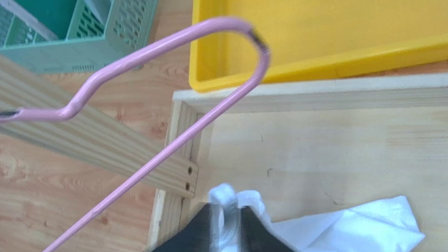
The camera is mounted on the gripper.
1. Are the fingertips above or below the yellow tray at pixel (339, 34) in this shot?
In the shot, the fingertips are below the yellow tray at pixel (339, 34).
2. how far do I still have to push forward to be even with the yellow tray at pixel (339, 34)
The yellow tray at pixel (339, 34) is 13.4 inches ahead.
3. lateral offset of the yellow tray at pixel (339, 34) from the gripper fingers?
Maybe 6.0 inches right.
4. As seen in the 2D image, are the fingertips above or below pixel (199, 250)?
The fingertips appear above pixel (199, 250) in the 2D image.
